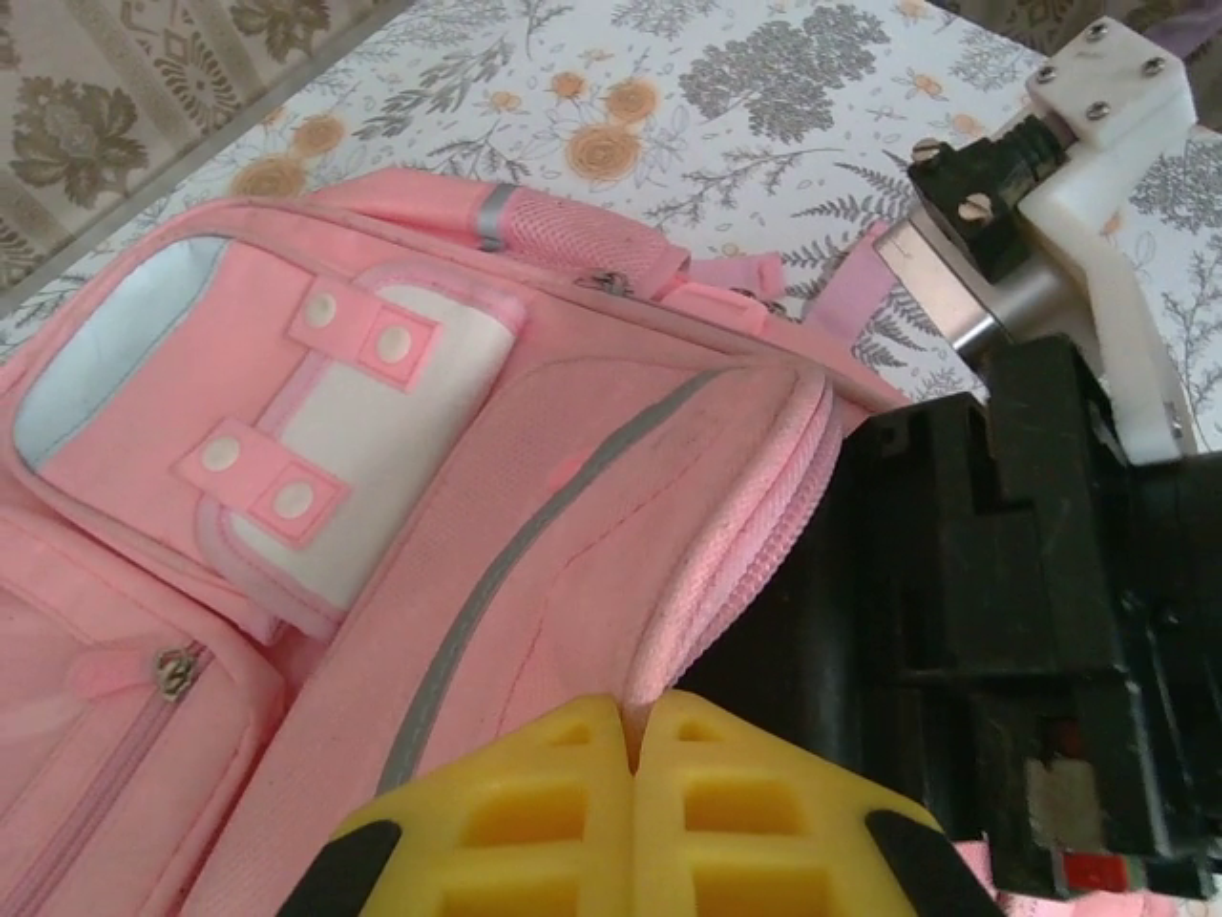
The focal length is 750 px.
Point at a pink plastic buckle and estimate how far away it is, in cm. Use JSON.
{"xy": [239, 467], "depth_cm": 24.2}
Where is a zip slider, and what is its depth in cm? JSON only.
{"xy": [176, 667], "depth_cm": 22.2}
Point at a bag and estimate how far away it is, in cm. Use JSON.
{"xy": [384, 447], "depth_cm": 24.1}
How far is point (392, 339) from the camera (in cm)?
25.2
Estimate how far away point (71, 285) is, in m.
0.37
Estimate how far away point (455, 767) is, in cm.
7.3
